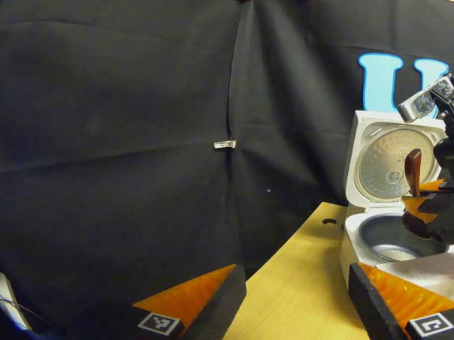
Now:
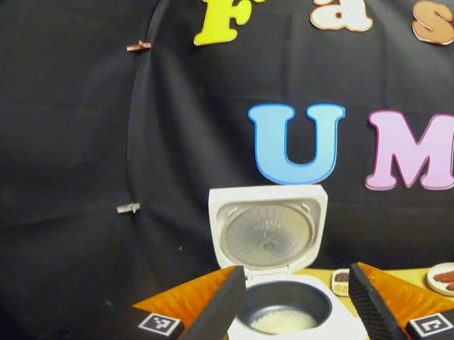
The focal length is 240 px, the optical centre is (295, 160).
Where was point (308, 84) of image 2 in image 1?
[414, 40]
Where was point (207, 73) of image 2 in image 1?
[315, 22]
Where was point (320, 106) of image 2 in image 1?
[426, 60]
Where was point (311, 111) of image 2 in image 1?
[418, 64]
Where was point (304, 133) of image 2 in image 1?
[411, 83]
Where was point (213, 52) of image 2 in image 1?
[321, 4]
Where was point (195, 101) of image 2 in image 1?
[306, 46]
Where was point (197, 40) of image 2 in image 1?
out of view
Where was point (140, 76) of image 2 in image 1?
[244, 21]
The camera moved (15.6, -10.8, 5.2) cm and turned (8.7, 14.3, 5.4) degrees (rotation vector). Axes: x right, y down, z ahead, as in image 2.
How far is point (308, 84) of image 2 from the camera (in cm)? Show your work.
Match in image 1: (414, 40)
Lens distortion: too large to triangulate
Depth by eye ≈ 77.2 cm
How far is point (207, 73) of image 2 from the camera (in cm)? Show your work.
Match in image 1: (315, 22)
Lens distortion: too large to triangulate
Depth by eye ≈ 78.5 cm
